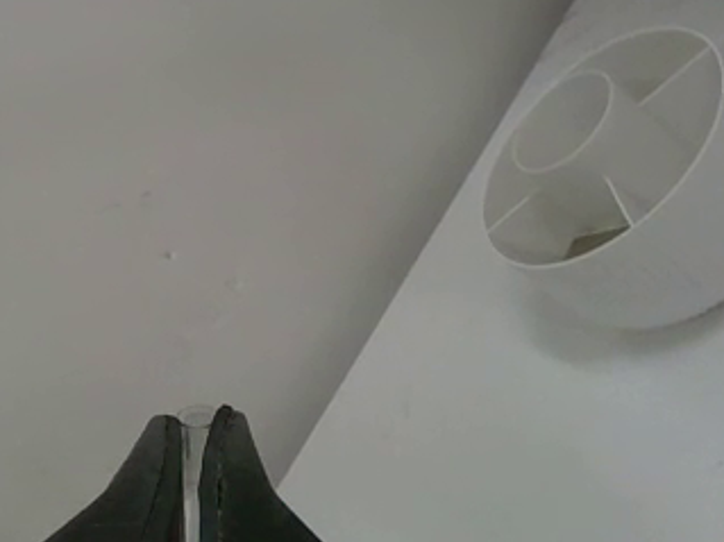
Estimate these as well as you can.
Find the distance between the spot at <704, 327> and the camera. 50.0cm
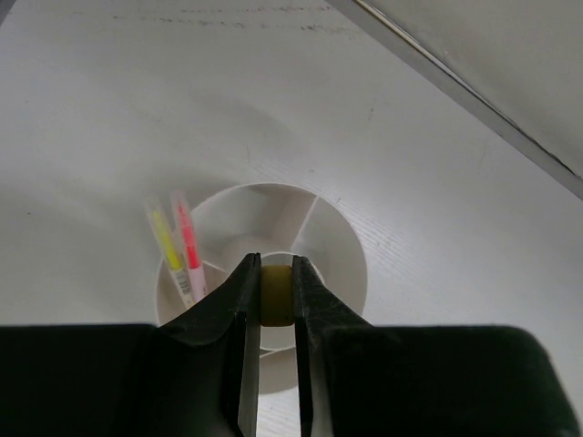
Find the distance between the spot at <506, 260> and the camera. 42.4cm
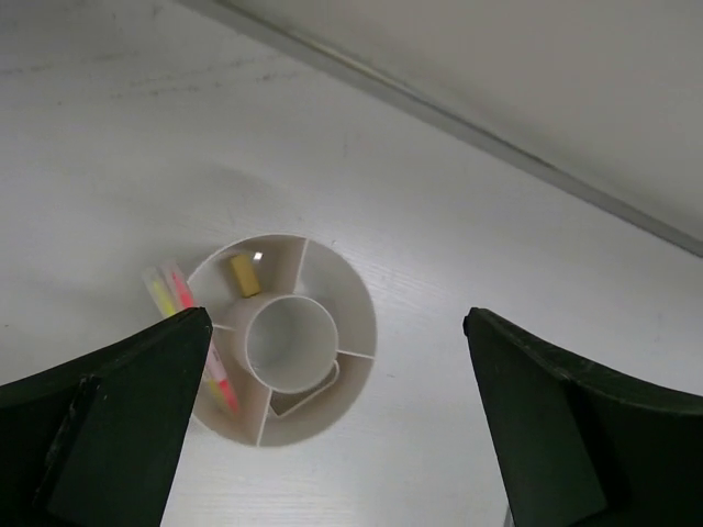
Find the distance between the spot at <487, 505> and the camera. 48.2cm
